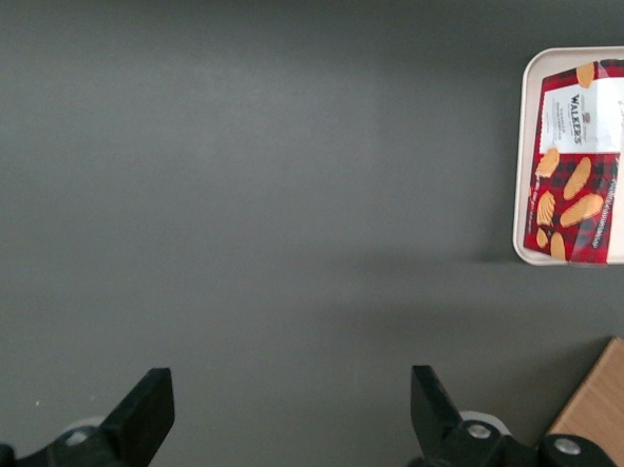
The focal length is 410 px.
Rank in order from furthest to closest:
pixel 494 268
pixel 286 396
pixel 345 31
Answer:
pixel 286 396 > pixel 494 268 > pixel 345 31

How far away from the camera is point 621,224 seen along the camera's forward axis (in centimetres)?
52.1

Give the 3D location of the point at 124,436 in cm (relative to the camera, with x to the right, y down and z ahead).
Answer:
(-5.2, 5.7, 11.3)

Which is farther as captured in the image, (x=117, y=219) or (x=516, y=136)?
(x=117, y=219)

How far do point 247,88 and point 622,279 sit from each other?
55.0 cm

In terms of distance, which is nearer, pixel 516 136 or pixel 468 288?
pixel 516 136

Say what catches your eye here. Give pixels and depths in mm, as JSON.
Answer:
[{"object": "tray", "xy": [526, 139], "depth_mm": 508}]

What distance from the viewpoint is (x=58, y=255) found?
56.2cm

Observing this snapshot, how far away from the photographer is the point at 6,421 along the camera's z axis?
61.1cm

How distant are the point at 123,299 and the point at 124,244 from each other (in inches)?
3.14

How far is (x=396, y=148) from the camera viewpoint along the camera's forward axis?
0.518 meters

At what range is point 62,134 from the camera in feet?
1.752

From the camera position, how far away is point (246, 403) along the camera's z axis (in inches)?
23.12

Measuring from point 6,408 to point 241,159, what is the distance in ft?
1.678

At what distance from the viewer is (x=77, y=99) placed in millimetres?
525

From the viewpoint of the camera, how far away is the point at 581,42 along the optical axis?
48.7 cm

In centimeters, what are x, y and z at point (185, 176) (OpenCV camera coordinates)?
(-16.5, -7.4, 53.6)

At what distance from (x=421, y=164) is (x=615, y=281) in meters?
0.305
